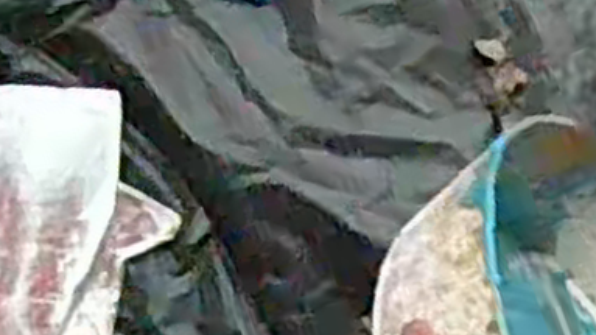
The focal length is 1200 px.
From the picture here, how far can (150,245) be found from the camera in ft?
1.422

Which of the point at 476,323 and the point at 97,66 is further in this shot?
the point at 97,66

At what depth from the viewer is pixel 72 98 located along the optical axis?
44.1 cm

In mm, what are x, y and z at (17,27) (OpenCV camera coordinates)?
(-105, -53, 449)

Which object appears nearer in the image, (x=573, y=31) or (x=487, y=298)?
(x=487, y=298)

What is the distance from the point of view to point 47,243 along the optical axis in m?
0.430

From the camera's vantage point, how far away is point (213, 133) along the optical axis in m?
0.438

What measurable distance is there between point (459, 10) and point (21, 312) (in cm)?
19.9

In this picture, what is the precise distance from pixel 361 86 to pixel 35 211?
0.129 meters

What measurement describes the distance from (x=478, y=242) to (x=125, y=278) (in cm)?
17.6

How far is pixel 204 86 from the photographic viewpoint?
0.444 metres

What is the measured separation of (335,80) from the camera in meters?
0.450

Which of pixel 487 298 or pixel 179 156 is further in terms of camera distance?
pixel 179 156

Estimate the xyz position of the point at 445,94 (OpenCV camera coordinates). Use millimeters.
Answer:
(55, -27, 453)

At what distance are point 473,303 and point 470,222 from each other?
26 millimetres

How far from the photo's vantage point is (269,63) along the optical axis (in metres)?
0.450

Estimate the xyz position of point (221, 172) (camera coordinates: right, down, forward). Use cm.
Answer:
(-2.8, 0.2, 43.6)

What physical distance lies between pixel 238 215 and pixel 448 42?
104mm

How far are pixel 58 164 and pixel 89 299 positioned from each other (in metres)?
0.050

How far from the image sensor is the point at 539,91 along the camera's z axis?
45.9 cm

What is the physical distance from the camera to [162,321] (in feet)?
1.415
